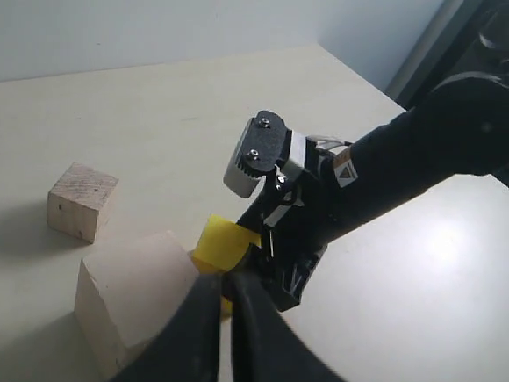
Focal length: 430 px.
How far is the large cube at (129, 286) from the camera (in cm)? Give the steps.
Real size ≈ 10.6 cm
Edge pixels: (84, 335), (174, 239)
Size in the image = √((174 - 84)² + (335 - 239)²) = 132 px
Depth = focal length · real size / size in the image = 430 · 10.6 / 132 = 34.5 cm
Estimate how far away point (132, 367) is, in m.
0.07
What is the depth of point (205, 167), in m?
0.57
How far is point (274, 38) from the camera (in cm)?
88.0
